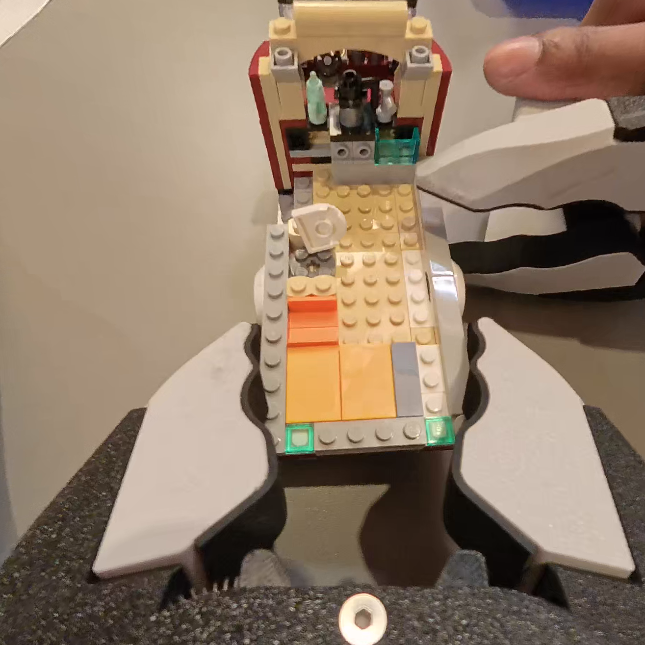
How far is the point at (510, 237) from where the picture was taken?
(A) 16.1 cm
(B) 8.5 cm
(A)
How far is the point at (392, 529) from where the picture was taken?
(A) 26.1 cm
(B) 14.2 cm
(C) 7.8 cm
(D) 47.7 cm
(B)
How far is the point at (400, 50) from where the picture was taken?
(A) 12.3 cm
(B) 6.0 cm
(A)
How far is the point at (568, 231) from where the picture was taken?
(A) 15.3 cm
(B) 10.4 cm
(A)
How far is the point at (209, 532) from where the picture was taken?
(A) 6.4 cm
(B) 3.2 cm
(A)
